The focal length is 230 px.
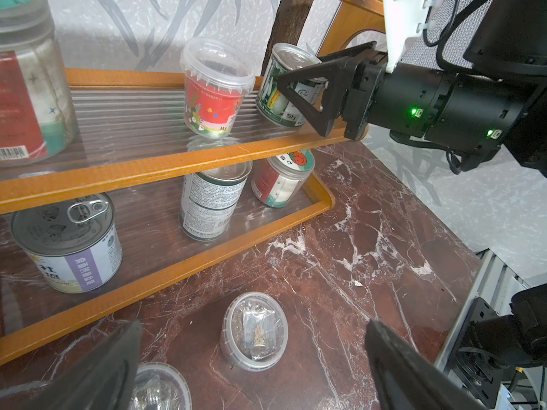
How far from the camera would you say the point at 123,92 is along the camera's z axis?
0.22m

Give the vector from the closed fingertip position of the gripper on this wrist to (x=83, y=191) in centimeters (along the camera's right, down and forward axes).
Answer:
(-12.4, -5.9, 5.3)

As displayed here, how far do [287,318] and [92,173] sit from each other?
28.5 centimetres

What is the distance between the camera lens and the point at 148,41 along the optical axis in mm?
467

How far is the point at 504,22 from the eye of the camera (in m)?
0.18

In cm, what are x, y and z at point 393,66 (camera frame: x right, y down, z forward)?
(10.7, -11.9, 22.1)

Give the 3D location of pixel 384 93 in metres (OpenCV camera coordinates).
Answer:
(0.103, -0.099, 0.229)

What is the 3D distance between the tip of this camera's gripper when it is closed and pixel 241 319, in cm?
16.1

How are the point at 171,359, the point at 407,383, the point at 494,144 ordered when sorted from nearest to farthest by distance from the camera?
1. the point at 407,383
2. the point at 494,144
3. the point at 171,359

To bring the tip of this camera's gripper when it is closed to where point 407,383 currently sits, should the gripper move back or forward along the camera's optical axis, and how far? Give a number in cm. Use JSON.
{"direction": "back", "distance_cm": 2.0}

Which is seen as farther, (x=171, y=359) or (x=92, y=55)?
(x=92, y=55)

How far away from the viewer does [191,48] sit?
199 mm

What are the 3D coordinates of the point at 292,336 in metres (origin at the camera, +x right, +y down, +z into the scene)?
(0.024, 0.166, 0.316)

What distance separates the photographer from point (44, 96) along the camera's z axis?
13.2 centimetres

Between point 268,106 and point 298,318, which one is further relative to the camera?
point 298,318

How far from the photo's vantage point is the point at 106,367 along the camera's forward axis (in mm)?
69

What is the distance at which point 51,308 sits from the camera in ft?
0.71

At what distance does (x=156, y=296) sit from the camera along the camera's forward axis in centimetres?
27.0

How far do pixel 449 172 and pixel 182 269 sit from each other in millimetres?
737

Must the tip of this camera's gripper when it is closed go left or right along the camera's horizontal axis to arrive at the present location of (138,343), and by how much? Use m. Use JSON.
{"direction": "left", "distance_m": 0.046}

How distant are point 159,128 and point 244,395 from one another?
0.935 feet

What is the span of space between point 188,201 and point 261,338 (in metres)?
0.17

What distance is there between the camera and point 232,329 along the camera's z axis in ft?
0.75

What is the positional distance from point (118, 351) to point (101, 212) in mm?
173

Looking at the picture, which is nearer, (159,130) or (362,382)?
(159,130)

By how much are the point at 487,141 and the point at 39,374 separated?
0.44 metres

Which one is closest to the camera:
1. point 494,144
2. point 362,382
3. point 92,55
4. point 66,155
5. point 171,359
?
point 66,155
